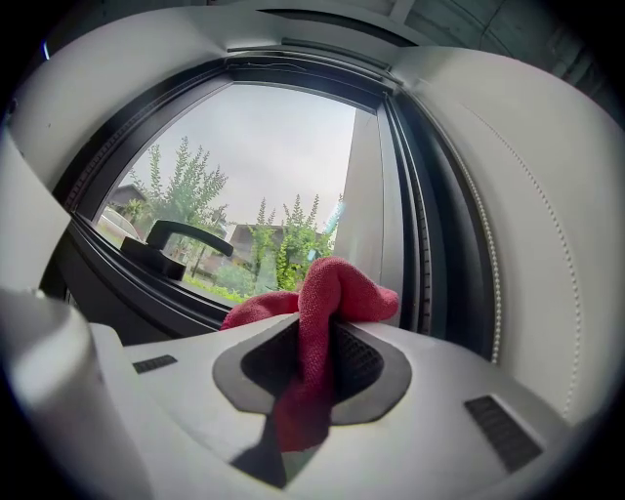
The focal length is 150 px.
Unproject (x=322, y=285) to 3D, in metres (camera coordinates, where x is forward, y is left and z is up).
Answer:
(0.095, -0.005, -0.026)

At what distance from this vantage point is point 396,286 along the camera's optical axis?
0.544ft

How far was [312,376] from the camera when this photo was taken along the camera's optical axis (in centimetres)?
7.5

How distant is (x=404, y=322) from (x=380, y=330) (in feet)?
0.33

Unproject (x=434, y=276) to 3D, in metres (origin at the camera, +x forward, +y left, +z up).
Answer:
(0.135, -0.131, -0.034)

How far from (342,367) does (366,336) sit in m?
0.04

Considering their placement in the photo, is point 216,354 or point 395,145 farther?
point 395,145

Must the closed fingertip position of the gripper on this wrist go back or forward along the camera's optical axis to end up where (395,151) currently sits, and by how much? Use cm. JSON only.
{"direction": "forward", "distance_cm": 14.7}

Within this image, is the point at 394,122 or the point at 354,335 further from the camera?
the point at 394,122

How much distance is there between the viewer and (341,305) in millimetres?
96

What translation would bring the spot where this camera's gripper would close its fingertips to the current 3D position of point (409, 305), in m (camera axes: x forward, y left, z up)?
(0.039, -0.115, -0.015)

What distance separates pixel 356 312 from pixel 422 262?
0.386 feet

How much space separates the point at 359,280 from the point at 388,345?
0.154 ft

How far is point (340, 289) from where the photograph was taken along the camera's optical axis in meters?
0.10

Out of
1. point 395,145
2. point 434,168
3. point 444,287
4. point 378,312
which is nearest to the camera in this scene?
point 378,312

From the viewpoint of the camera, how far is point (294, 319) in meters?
0.09

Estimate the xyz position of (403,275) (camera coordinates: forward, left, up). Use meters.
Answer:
(0.161, -0.107, -0.036)

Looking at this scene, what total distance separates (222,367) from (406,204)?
0.843 feet

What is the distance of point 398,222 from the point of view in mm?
199

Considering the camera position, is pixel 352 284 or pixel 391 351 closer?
pixel 391 351

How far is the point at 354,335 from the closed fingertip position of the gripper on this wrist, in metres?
0.04

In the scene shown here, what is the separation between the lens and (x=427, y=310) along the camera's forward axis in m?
0.13

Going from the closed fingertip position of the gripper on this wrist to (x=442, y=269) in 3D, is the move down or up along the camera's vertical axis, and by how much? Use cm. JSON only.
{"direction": "up", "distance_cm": 2.7}

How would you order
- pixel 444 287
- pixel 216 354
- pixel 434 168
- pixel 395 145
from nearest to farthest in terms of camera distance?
pixel 216 354, pixel 444 287, pixel 434 168, pixel 395 145

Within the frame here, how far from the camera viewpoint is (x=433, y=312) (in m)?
0.12

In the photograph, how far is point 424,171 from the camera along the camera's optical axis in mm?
193

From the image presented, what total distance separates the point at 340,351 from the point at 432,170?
27.8 cm
